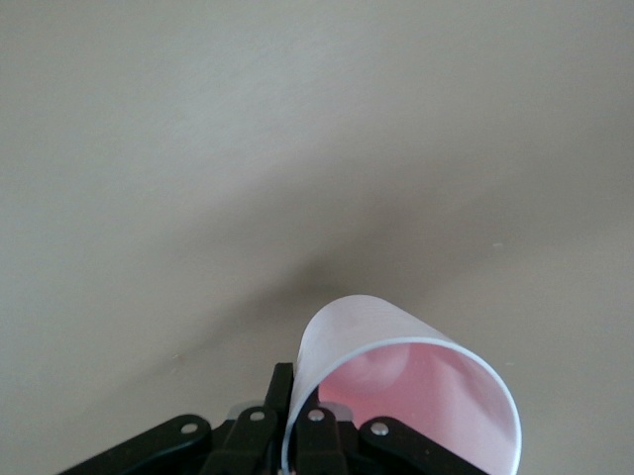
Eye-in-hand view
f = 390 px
Tell me how far it is between the spot at pixel (221, 239) and the cup at (396, 397). (in centimetres) Use a full sentence.
The actual distance between the spot at pixel (221, 239) and the cup at (396, 397) is close to 16.0 centimeters.

Which one is deeper in the image, the spot at pixel (553, 314) or the cup at (396, 397)? Use a full sentence.
In this photo, of the cup at (396, 397) and the spot at pixel (553, 314), the more distant one is the spot at pixel (553, 314).

What's the depth to the spot at pixel (531, 417)? (in centimetres) Use a full sentence.
From the viewpoint of this photo, the spot at pixel (531, 417) is 33.8 centimeters away.

